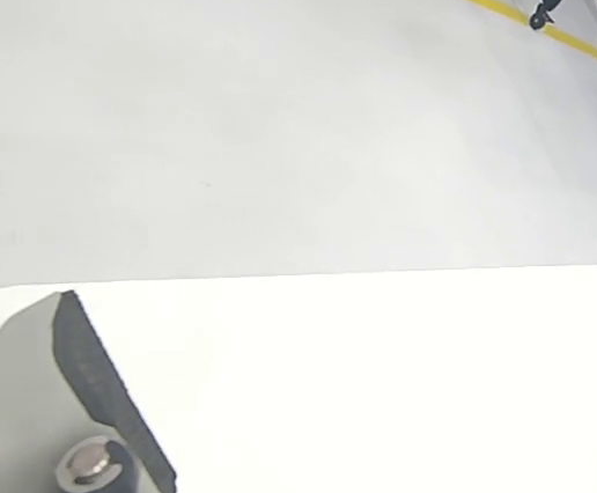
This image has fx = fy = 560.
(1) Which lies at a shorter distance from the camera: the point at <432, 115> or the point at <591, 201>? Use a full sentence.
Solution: Comparing the point at <432, 115> with the point at <591, 201>, the nearer to the camera is the point at <432, 115>.
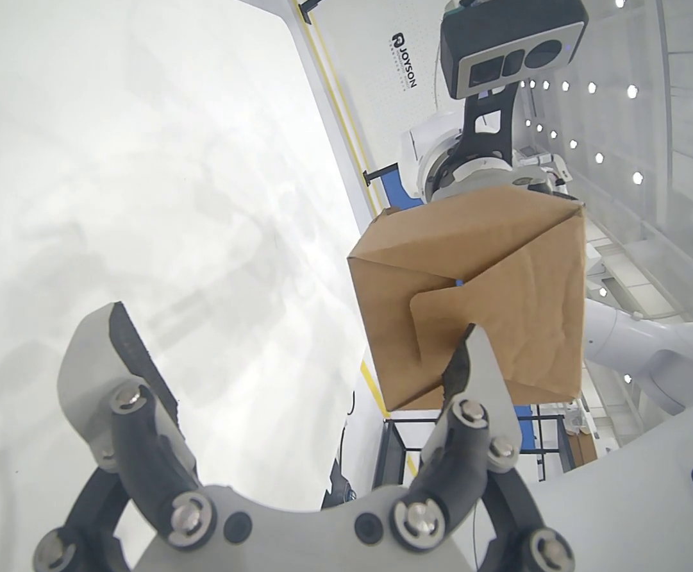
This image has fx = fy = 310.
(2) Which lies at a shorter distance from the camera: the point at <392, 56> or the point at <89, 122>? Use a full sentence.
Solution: Comparing the point at <392, 56> with the point at <89, 122>, the nearer to the camera is the point at <89, 122>.
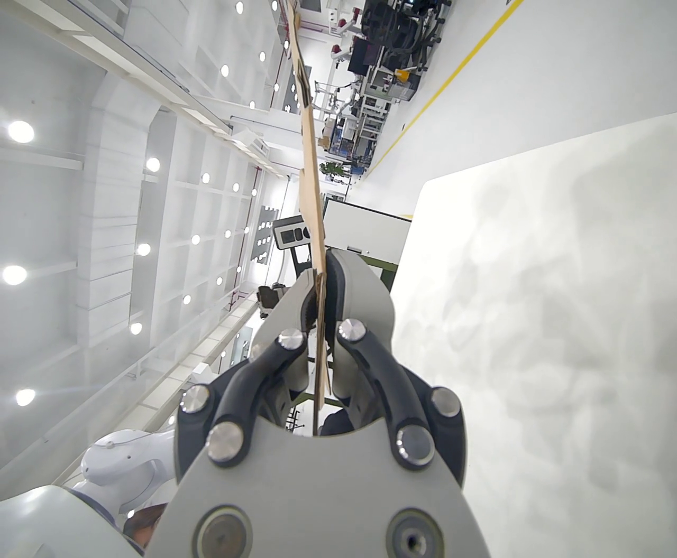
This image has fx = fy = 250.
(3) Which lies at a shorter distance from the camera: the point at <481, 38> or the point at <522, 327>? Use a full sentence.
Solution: Comparing the point at <481, 38> with the point at <522, 327>, the nearer to the camera is the point at <522, 327>.
